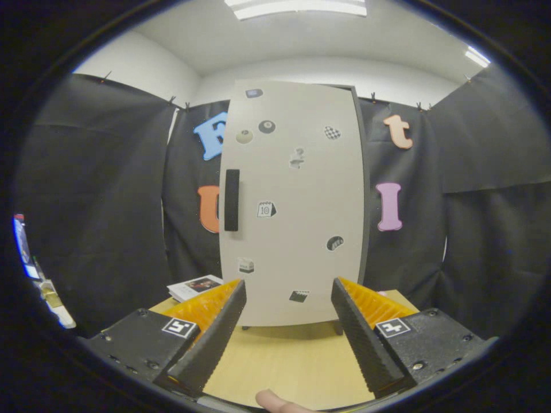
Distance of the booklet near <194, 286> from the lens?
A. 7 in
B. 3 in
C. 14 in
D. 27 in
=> D. 27 in
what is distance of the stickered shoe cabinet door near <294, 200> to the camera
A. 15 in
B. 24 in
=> A. 15 in
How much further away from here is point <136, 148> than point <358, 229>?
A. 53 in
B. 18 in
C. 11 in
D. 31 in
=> B. 18 in
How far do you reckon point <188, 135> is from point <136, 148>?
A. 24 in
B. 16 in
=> B. 16 in
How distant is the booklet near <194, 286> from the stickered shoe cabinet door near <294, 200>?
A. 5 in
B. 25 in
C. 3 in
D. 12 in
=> B. 25 in
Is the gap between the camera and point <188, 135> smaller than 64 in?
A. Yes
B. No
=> A. Yes
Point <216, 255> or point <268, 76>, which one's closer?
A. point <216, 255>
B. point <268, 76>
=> A. point <216, 255>
